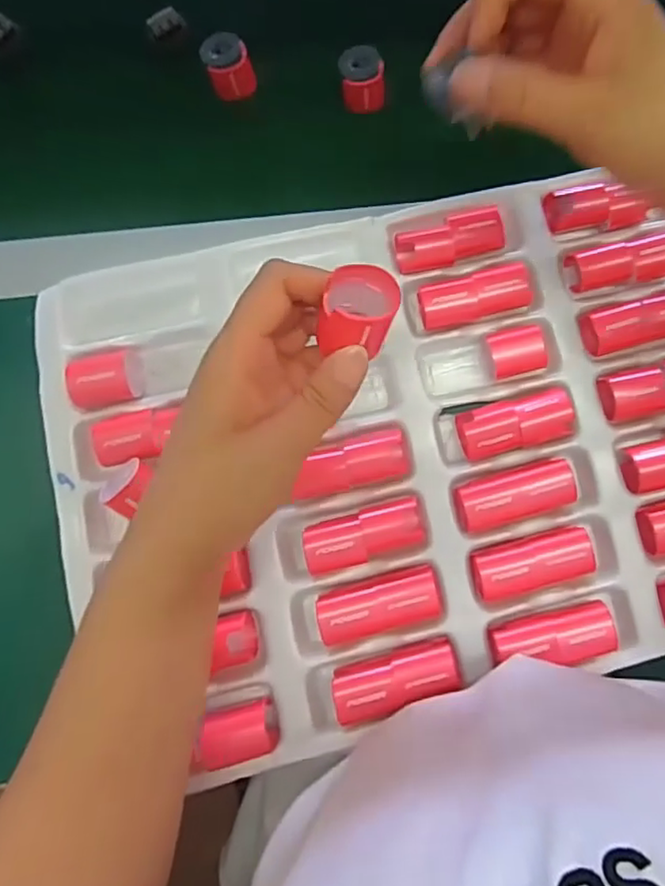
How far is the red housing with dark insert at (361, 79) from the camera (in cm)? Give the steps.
Opposite edges: (358, 45), (368, 114)
Actual size ≈ 5.0 cm
Apparent size = √((368 − 358)² + (114 − 45)²) = 70 px
Focal length ≈ 620 px
Distance from the camera = focal length × actual size / apparent size = 620 × 5.0 / 70 = 44.3 cm
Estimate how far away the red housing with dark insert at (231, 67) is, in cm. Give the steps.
Opposite edges: (216, 32), (244, 100)
Actual size ≈ 5.3 cm
Apparent size = √((244 − 216)² + (100 − 32)²) = 74 px
Distance from the camera = focal length × actual size / apparent size = 620 × 5.3 / 74 = 44.4 cm
